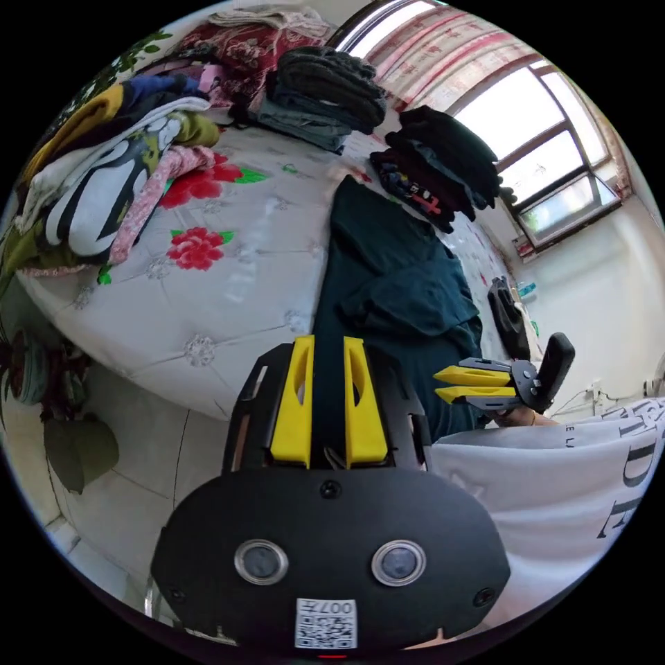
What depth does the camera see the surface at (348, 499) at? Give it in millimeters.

Its depth is about 44 millimeters.

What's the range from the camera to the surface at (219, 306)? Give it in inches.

Its depth is about 8.7 inches.

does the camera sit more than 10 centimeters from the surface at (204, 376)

yes

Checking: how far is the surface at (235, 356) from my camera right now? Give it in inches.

8.4 inches, roughly.

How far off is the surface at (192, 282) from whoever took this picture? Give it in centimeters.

20.8 centimeters.

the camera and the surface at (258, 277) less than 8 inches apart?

no

